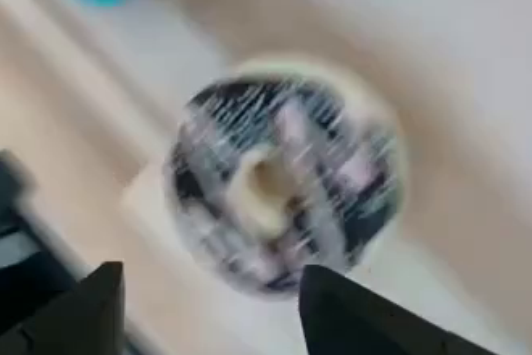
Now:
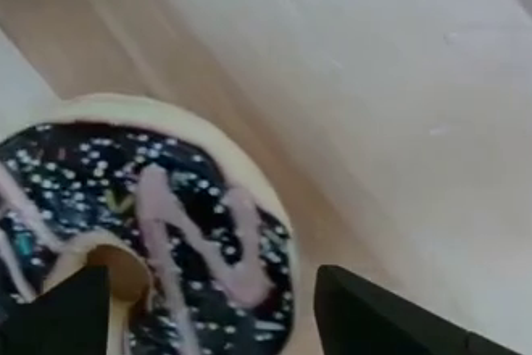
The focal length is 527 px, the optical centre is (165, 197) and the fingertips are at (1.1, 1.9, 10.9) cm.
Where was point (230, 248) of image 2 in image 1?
[345, 149]
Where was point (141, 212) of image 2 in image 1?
[285, 131]
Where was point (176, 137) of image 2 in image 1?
[309, 75]
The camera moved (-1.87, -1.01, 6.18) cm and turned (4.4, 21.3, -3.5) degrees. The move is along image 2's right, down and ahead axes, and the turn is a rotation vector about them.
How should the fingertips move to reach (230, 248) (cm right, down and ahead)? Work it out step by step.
Same point in image 1: (345, 149)
Lens distortion: small
With the camera's turn undone = (345, 149) rotated by (-4.4, -21.3, 3.5) degrees = (144, 196)
Disparity in x = 144 − 230 = -86 px
Pixels from centre = 144 − 165 = -21 px
Depth = (focal length × move right − pixels from centre × move ahead) / disparity = (527 × (-1.87) − (-21) × 6.18) / (-86) = (-985.49 − (-129.78)) / (-86) = -855.71 / (-86) = 10.0 cm
Right of the camera = (x − centre x) × depth / focal length = (230 − 165) × 10.0 / 527 = 1.2 cm
Down from the camera = (y − centre y) × depth / focal length = (248 − 197) × 10.0 / 527 = 1.0 cm
Offset = (right, down, depth) − fingertips = (1.2, 1.0, 10.0) − (1.1, 1.9, 10.9) = (0.1, -0.9, -0.9) cm
If I closed now, would that point be between the fingertips? maybe
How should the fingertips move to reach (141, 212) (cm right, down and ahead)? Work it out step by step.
Same point in image 1: (285, 131)
Lens distortion: small
With the camera's turn undone = (285, 131) rotated by (-4.4, -21.3, 3.5) degrees = (89, 174)
Disparity in x = 89 − 141 = -52 px
Pixels from centre = 89 − 165 = -76 px
Depth = (focal length × move right − pixels from centre × move ahead) / disparity = (527 × (-1.87) − (-76) × 6.18) / (-52) = (-985.49 − (-469.68)) / (-52) = -515.81 / (-52) = 9.9 cm
Right of the camera = (x − centre x) × depth / focal length = (141 − 165) × 9.9 / 527 = -0.5 cm
Down from the camera = (y − centre y) × depth / focal length = (212 − 197) × 9.9 / 527 = 0.3 cm
Offset = (right, down, depth) − fingertips = (-0.5, 0.3, 9.9) − (1.1, 1.9, 10.9) = (-1.6, -1.6, -1.0) cm
If I closed now, would that point be between the fingertips? no
